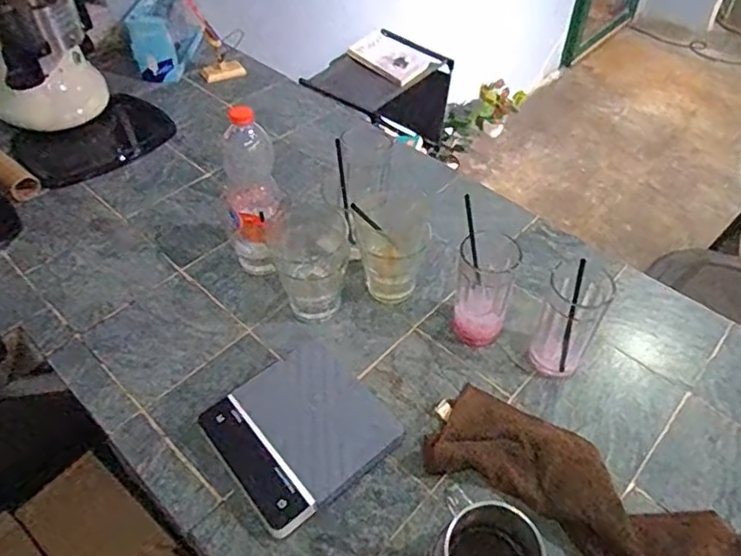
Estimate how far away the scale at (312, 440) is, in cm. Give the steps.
Edge pixels: (237, 483), (371, 391)
Physical span: about 17.3 cm
Span in pixels = sqrt((371 - 237)^2 + (483 - 391)^2) = 163 px
Focal length: about 580 px
Distance = focal length * physical span / span in pixels = 580 * 17.3 / 163 = 61.6 cm
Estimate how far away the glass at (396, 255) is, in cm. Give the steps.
Edge pixels: (381, 191), (400, 303)
Physical span: about 14.8 cm
Span in pixels = sqrt((400 - 381)^2 + (303 - 191)^2) = 114 px
Distance = focal length * physical span / span in pixels = 580 * 14.8 / 114 = 75.3 cm
